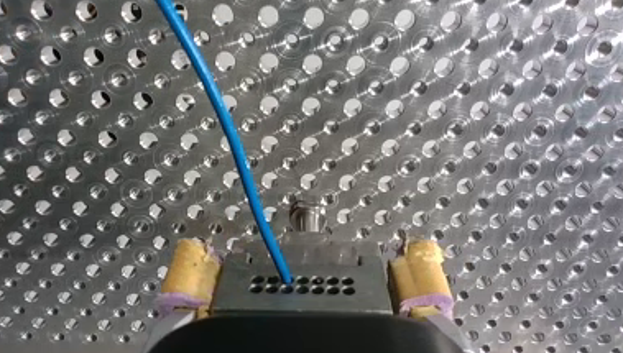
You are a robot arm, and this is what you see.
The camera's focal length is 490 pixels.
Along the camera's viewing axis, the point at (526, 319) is 0.29 meters out.
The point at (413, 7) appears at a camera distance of 0.22 meters.
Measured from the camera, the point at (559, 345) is 0.30 meters away.
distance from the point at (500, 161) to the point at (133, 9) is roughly 0.19 meters
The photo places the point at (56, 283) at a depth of 0.28 meters.
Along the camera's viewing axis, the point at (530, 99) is 0.24 meters out.
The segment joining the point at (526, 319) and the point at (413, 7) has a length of 0.19 meters.
